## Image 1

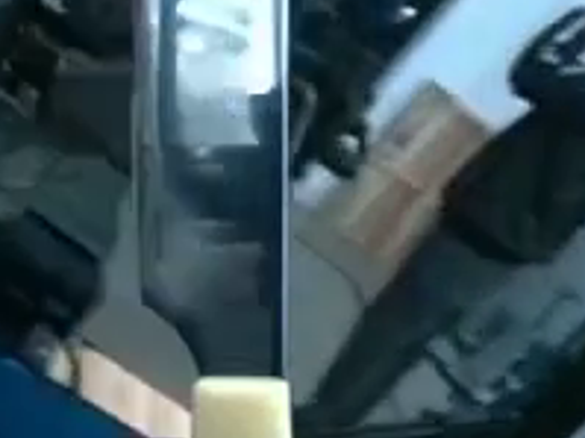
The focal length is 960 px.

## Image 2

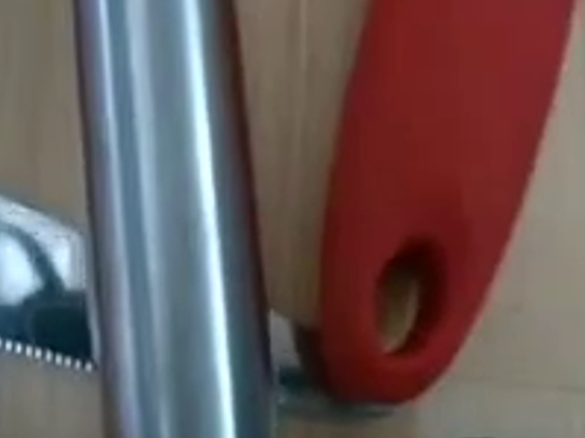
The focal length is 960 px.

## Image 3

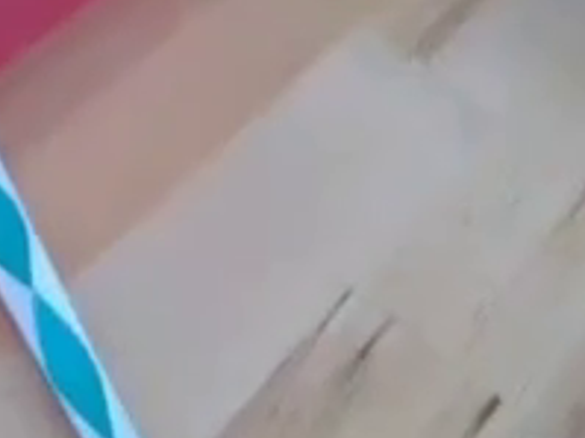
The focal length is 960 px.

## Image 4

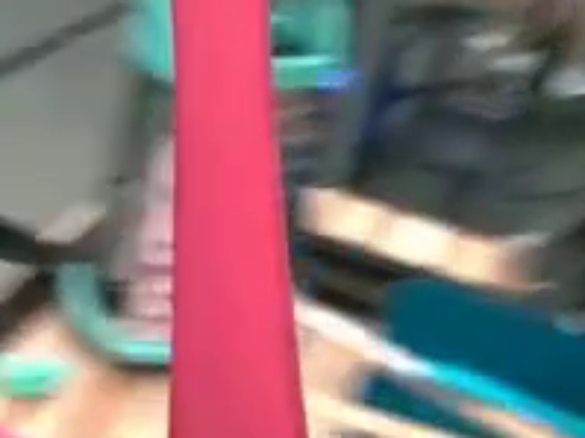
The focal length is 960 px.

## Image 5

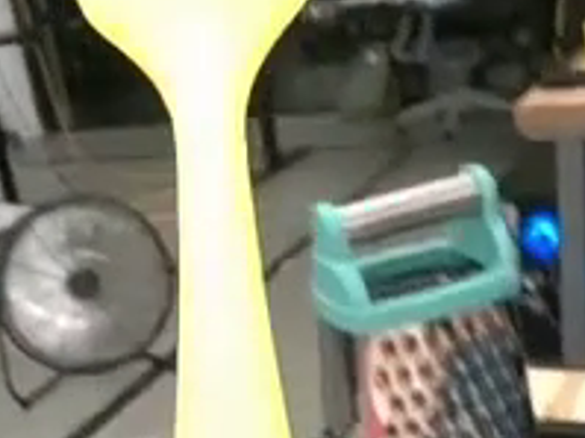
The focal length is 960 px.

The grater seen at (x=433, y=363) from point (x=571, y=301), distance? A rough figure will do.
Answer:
I get 156 centimeters.
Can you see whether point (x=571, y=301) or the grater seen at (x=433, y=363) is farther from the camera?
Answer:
Point (x=571, y=301) is further away.
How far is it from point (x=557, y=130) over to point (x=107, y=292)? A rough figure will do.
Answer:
Roughly 149 centimeters.
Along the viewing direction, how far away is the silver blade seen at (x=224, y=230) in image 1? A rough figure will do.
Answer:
Maybe 10 centimeters.
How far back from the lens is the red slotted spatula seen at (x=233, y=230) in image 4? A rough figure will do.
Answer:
It's about 11 centimeters away.
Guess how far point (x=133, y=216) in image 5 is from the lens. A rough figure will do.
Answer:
It's 289 centimeters away.
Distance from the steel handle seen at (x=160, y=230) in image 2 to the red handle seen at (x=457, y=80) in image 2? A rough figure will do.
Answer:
That's roughly 4 centimeters.
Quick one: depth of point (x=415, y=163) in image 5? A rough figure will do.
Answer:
Maybe 462 centimeters.
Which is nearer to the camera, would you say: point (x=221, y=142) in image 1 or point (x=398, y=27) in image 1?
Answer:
That's point (x=221, y=142) in image 1.
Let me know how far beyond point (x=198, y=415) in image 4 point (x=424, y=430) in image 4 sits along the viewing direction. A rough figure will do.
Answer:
The gap is 41 centimeters.
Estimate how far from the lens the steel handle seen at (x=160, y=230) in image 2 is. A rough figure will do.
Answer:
9 centimeters from the camera.
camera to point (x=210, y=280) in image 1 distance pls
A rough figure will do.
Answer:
It's about 10 centimeters away.
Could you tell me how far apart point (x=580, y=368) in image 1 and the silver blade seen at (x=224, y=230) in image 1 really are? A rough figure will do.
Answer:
64 centimeters
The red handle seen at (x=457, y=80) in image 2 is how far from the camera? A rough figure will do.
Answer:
About 11 centimeters from the camera.
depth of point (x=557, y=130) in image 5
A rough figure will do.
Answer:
That's 190 centimeters.
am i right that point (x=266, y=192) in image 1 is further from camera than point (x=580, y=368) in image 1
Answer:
No
